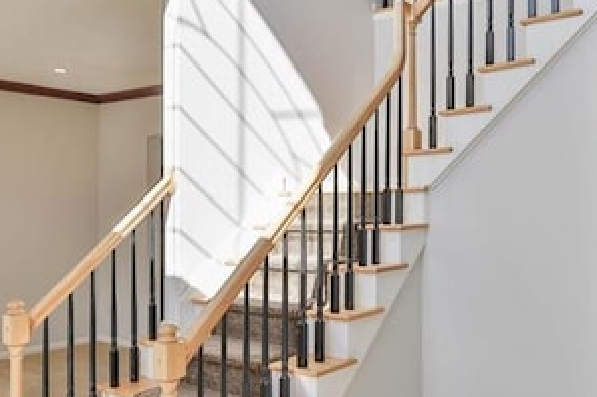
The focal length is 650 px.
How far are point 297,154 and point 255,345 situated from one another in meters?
1.43

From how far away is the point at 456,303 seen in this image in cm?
319

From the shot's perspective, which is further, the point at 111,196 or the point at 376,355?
the point at 111,196

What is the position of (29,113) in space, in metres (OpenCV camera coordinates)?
(-2.56, -0.81, 6.58)

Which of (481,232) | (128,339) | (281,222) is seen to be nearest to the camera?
(281,222)

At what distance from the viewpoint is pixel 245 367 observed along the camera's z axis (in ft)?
8.21

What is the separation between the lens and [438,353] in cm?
325

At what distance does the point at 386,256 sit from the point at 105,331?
15.2 feet

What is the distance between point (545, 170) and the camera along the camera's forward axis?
2.91m

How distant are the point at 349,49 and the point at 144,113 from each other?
2.92 m

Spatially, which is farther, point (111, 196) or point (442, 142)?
point (111, 196)

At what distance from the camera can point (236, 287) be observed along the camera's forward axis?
2.37 metres

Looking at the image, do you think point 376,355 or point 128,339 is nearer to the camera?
point 376,355

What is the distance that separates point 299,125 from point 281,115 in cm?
18

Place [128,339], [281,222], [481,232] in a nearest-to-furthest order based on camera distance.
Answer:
[281,222], [481,232], [128,339]

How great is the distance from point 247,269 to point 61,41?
10.1ft

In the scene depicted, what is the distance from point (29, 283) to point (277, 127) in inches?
149

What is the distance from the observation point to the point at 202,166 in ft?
11.8

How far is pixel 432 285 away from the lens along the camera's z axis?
327 centimetres

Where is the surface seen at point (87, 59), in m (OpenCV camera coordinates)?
(-1.64, -1.10, 5.35)

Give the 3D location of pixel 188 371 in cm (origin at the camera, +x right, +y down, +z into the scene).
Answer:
(-51, 82, 312)

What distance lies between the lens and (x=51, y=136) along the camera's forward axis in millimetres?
6756

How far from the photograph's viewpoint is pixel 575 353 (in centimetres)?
282
